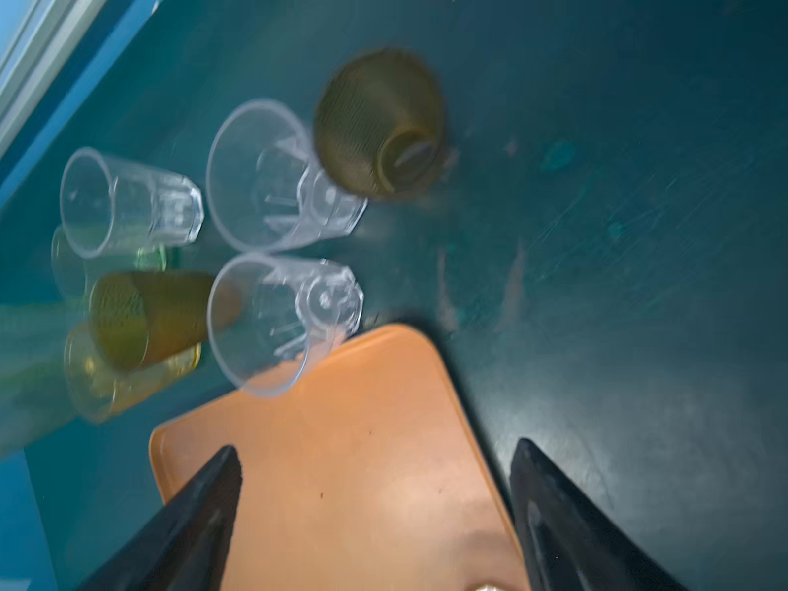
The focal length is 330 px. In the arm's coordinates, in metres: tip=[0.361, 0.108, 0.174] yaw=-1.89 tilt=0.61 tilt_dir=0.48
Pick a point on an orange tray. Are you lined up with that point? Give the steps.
Orange tray: pixel (373, 508)
Where the gripper would land if it went straight down: (465, 334)
Error right in the picture ≈ -0.073 m
Error up in the picture ≈ -0.144 m
Picture right, in the arm's axes = (cos(yaw), sin(yaw)) = (cos(-1.89), sin(-1.89)) = (-0.314, -0.949)
Picture up, in the arm's axes = (-sin(yaw), cos(yaw)) = (0.949, -0.314)
Move = error right × picture right + error up × picture up = -0.073 × (-0.314, -0.949) + (-0.144) × (0.949, -0.314) = (-0.114, 0.114) m
New position = tip + move = (0.361, 0.108) + (-0.114, 0.114) = (0.247, 0.222) m
Distance to move = √((-0.114)² + 0.114²) = 0.161 m
Lined up (within 0.02 m)? 0.161 ≥ 0.02, so no
